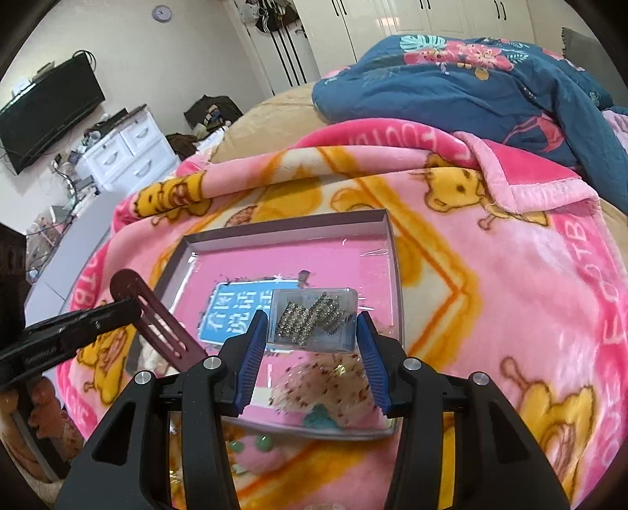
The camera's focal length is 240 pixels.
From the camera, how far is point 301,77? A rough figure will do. 2440mm.
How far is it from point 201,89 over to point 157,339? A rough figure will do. 2570mm.
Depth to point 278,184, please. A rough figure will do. 415mm.
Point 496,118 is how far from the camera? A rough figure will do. 282mm.
